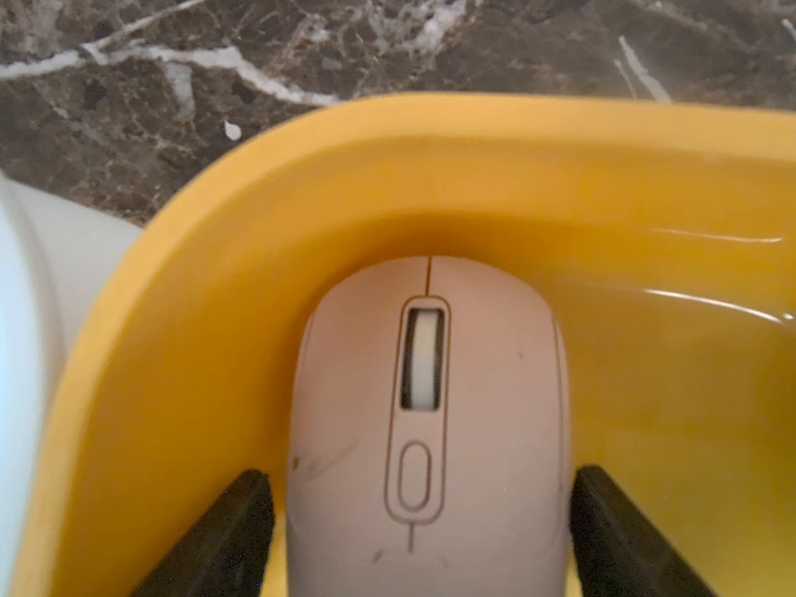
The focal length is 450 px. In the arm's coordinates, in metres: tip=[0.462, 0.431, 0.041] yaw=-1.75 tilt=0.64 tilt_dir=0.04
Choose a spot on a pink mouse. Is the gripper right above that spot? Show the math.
Pink mouse: at (427, 434)
Spot straight below the gripper: (423, 494)
Error right in the image ≈ 0.003 m
Error up in the image ≈ 0.015 m
Image right, in the arm's axes = (cos(yaw), sin(yaw)) = (cos(-1.75), sin(-1.75)) = (-0.178, -0.984)
Image up, in the arm's axes = (-sin(yaw), cos(yaw)) = (0.984, -0.178)
Move = error right × image right + error up × image up = 0.003 × (-0.178, -0.984) + 0.015 × (0.984, -0.178) = (0.014, -0.006) m
New position = tip + move = (0.462, 0.431) + (0.014, -0.006) = (0.476, 0.425) m
Distance to move = √(0.014² + (-0.006)²) = 0.015 m
Lined up (within 0.02 m)? 0.015 < 0.02, so yes
